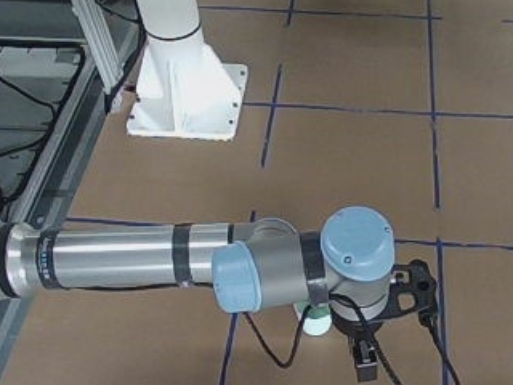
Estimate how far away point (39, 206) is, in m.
2.28
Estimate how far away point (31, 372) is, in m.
1.07
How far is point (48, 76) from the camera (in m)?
2.66
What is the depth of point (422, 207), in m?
1.30
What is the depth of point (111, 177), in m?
1.34
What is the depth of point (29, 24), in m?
3.12
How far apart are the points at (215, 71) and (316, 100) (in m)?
0.26
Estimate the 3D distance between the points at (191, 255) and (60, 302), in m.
0.56
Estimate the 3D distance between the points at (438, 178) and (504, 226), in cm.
18.8
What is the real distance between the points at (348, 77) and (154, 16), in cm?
52.3
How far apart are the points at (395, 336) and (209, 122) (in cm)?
70.1
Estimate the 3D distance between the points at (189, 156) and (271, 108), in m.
0.24
